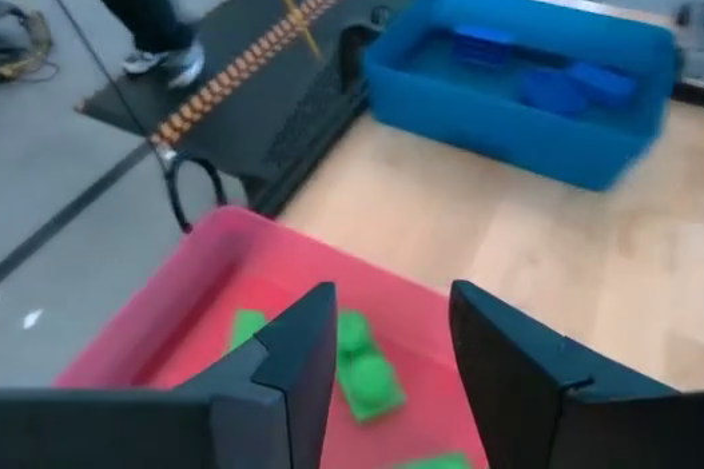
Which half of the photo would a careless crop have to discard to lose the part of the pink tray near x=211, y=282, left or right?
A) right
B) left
B
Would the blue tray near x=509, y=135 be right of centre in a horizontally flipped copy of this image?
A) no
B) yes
A
